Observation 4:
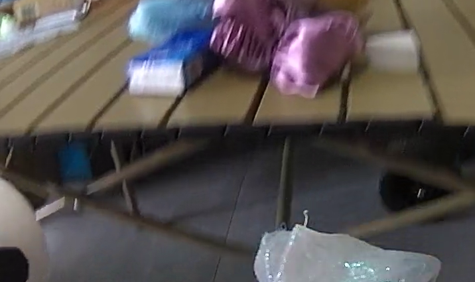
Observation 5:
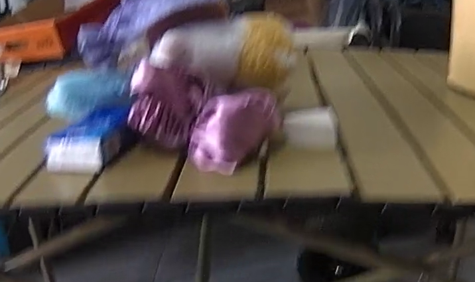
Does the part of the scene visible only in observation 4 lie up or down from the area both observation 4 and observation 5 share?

down

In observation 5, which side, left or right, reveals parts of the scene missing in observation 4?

right

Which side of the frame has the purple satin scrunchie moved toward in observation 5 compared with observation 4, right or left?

left

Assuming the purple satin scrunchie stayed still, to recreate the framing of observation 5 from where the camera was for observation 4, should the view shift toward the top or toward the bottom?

toward the top

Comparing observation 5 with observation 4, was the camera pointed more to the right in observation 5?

yes

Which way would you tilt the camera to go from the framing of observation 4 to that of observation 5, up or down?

up

